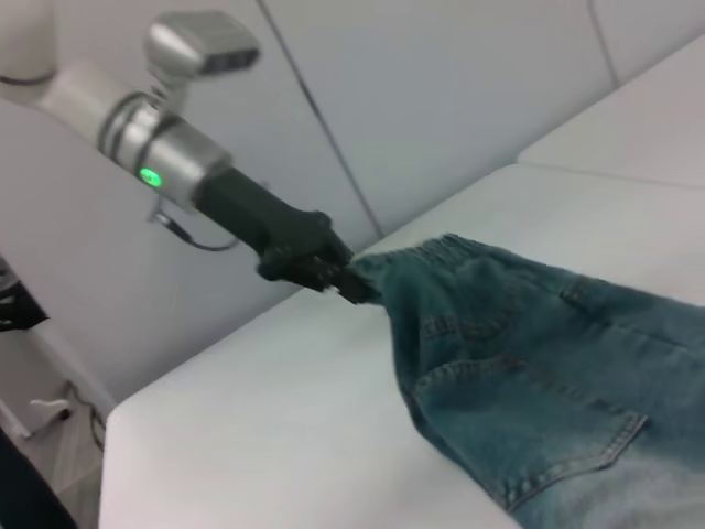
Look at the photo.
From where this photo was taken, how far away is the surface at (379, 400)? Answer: 55.7 centimeters
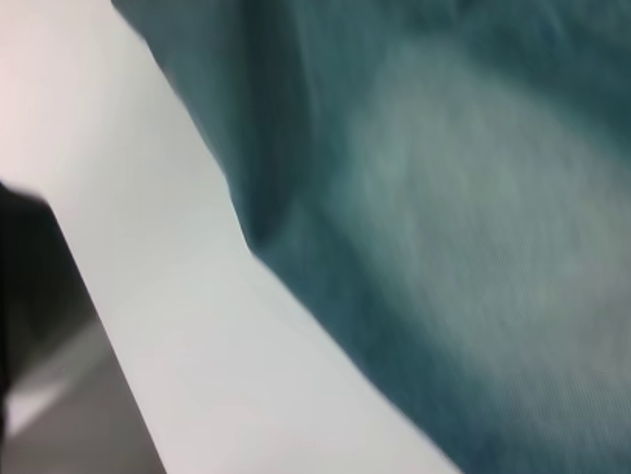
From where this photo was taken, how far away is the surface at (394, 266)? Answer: 35.1 centimeters
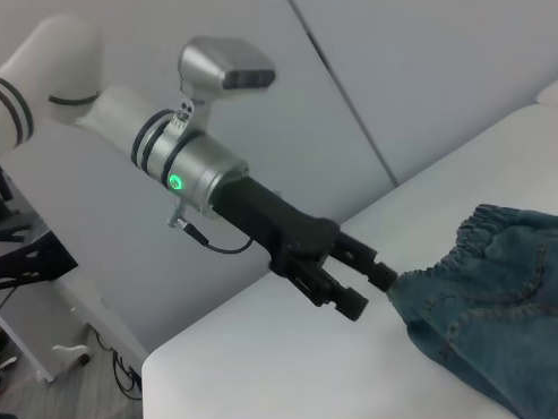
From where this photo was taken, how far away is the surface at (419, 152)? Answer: 92.2 centimeters
